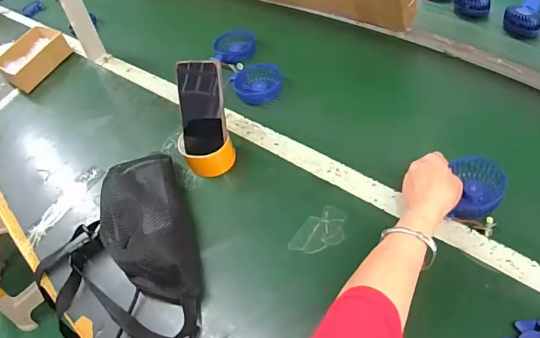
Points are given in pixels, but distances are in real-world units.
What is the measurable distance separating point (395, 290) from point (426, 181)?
6.65 inches

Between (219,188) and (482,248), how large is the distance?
0.388 metres

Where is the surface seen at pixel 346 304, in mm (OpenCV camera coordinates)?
(64, 115, 347)

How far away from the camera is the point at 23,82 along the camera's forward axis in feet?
3.218

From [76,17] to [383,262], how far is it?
0.861 metres

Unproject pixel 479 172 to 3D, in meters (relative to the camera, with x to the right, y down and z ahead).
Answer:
(0.283, 0.004, 0.533)

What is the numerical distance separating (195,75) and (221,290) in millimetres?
319

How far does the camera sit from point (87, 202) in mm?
691

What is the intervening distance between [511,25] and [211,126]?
0.652 meters

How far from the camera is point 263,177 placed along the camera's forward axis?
64.2 cm

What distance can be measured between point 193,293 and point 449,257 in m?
0.324

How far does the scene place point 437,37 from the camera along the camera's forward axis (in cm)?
79.5

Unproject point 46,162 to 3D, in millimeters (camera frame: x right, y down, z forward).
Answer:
(-457, -15, 794)

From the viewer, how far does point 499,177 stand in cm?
52.3

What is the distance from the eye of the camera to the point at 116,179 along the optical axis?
23.04 inches

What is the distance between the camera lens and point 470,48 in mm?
750

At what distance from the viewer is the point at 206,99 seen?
2.069 feet

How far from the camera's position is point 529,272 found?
0.449 m
